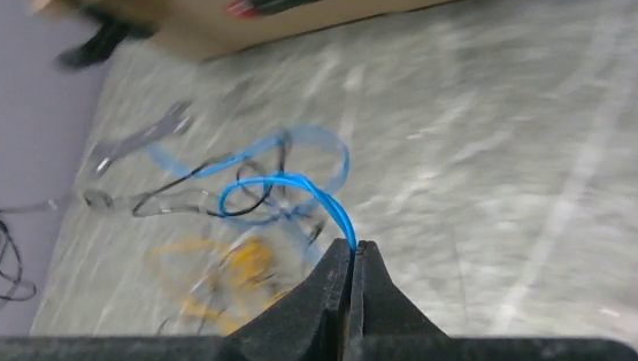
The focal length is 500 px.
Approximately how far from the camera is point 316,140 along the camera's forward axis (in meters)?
0.443

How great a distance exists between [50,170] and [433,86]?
0.627m

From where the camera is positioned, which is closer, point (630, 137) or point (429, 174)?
point (630, 137)

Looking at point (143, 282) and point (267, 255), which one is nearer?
point (267, 255)

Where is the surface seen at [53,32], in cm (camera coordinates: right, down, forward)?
(-39.1, -21.9, 78.6)

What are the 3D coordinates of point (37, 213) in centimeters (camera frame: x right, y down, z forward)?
(-40.2, 4.7, 76.1)

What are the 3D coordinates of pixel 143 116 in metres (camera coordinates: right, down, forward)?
(-0.226, -0.083, 0.676)

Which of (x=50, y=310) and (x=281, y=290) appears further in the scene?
(x=50, y=310)

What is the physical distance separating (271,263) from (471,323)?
19.1 cm

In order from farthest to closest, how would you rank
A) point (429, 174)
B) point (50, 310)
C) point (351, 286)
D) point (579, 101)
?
1. point (50, 310)
2. point (429, 174)
3. point (579, 101)
4. point (351, 286)

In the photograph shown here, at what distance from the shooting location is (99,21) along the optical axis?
47.3 cm

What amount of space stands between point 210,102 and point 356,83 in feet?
0.689

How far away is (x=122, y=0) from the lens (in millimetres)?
445

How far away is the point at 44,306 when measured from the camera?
70.6 centimetres

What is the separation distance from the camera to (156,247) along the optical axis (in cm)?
56.4

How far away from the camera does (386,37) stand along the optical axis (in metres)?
0.422

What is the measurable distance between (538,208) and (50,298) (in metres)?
0.654

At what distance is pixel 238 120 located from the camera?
530 mm

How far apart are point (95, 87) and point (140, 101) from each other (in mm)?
181

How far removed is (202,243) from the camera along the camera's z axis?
1.675 ft

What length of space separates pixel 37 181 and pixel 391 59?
23.24 inches

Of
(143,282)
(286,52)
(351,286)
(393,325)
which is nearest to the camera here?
(393,325)

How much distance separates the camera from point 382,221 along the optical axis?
0.370 m
